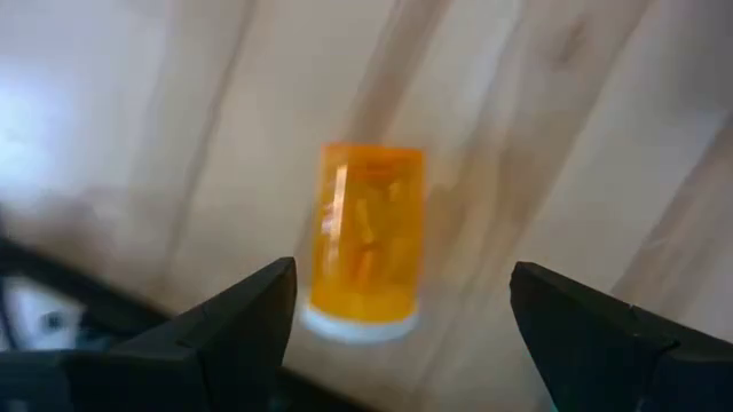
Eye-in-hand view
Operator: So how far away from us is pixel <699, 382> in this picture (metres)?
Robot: approx. 0.052 metres
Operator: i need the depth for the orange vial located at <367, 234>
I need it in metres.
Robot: approx. 0.136 metres
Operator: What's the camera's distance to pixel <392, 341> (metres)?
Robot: approx. 0.181 metres
